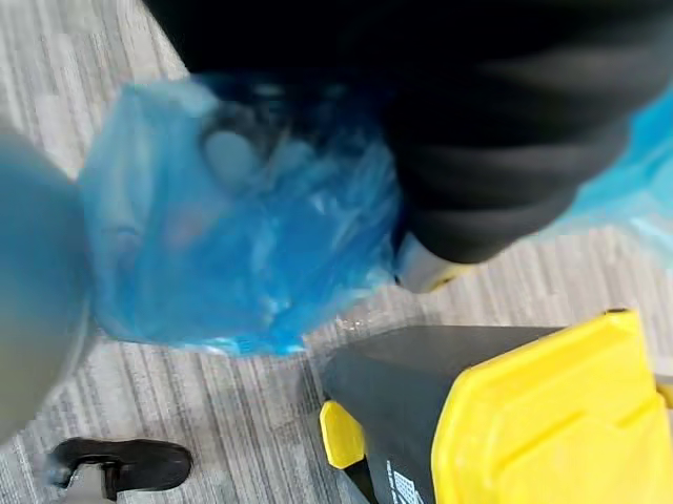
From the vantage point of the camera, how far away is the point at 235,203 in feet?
0.252

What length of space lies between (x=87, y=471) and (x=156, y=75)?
63.3 centimetres

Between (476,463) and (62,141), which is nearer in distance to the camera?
(476,463)

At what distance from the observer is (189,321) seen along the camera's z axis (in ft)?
0.270

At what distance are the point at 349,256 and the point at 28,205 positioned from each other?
0.073 m

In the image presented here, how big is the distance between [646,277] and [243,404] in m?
1.410

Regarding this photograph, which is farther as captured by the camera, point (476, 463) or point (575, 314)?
point (575, 314)

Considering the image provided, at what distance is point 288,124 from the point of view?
73 mm

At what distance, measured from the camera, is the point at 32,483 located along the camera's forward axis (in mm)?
436

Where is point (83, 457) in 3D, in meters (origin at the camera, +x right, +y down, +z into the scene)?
(-0.383, 0.283, 0.459)

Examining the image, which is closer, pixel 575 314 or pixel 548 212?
pixel 548 212

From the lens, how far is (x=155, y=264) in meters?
0.078

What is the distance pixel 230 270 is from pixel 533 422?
0.310 meters

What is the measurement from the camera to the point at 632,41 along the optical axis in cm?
3.9

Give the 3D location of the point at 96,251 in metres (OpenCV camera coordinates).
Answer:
(-0.060, -0.002, 0.076)

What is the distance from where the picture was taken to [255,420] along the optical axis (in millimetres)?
574

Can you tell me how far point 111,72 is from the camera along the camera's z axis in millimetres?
529
